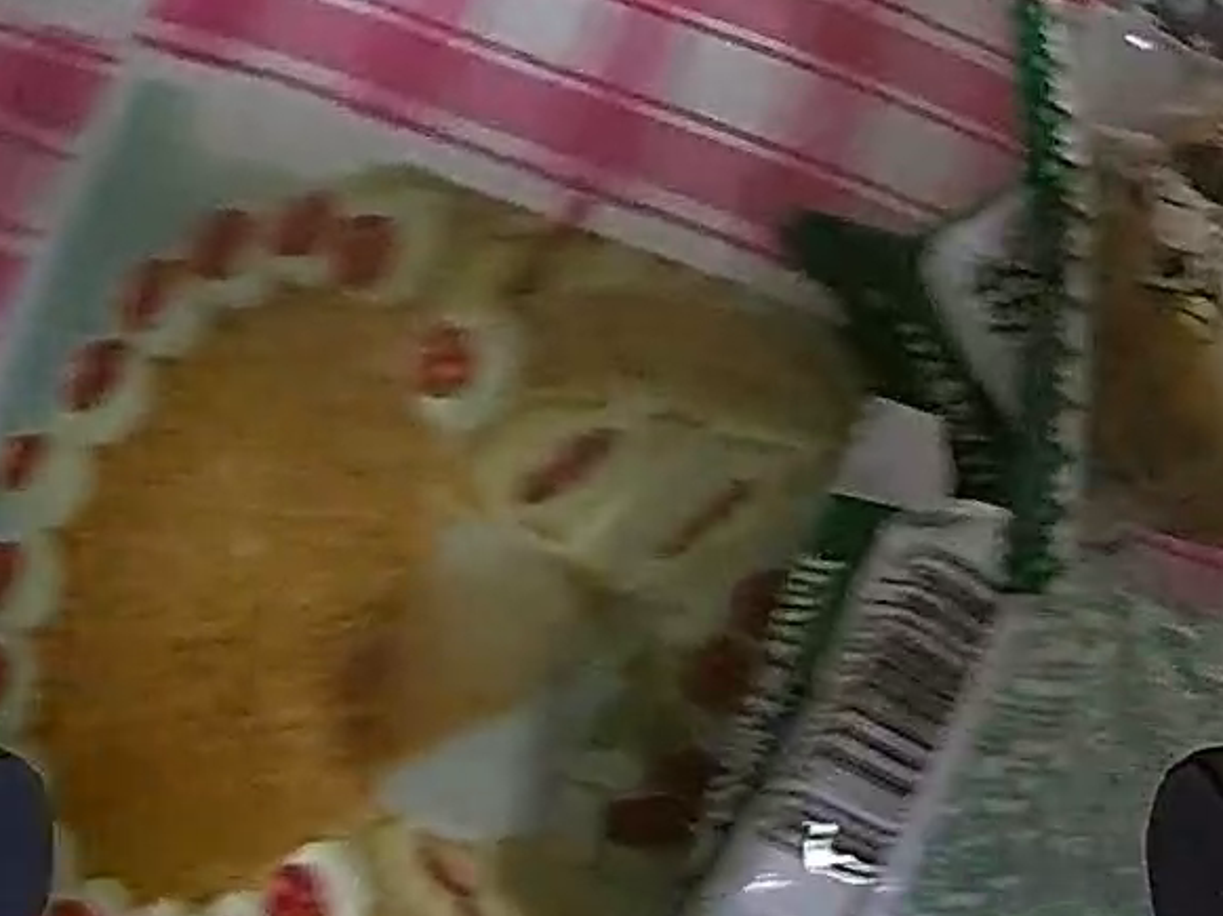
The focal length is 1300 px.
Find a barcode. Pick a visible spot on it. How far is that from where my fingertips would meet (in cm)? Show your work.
Where the fingertips would meet: at (593, 722), depth: about 13.1 cm
Barcode: at (864, 759), depth: about 11.9 cm
Forward = object depth - fingertip depth = 11.9 - 13.1 = -1.2 cm
Right of the fingertips: about 2.6 cm
Down from the fingertips: about 0.1 cm
Straight-line distance = sqrt(forward^2 + right^2 + down^2) = sqrt((-1.2)^2 + 2.6^2 + 0.1^2) = 2.9 cm
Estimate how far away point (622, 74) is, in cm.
16.6
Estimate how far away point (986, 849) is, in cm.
12.0
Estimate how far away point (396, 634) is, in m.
0.15
